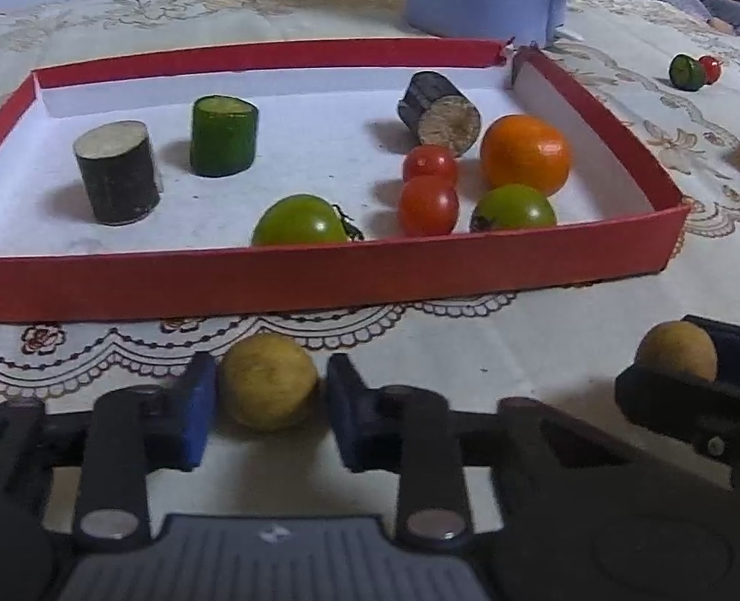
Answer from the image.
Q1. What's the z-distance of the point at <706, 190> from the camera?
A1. 284 millimeters

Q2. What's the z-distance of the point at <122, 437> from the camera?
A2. 83 millimeters

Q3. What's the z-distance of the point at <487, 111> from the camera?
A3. 321 millimeters

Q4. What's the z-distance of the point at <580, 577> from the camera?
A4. 52 millimeters

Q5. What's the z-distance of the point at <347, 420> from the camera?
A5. 117 millimeters

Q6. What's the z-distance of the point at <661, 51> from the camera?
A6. 490 millimeters

